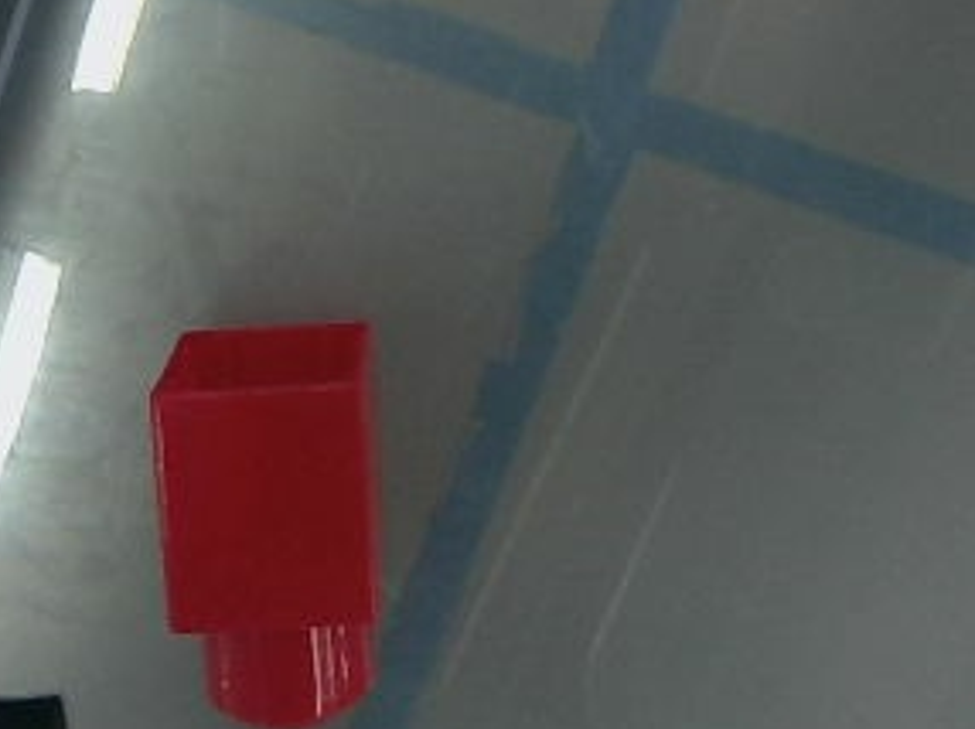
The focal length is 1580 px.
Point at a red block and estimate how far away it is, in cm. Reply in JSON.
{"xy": [260, 407], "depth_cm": 22.1}
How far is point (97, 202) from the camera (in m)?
0.25
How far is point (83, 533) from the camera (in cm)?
26.3
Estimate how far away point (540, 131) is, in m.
0.25
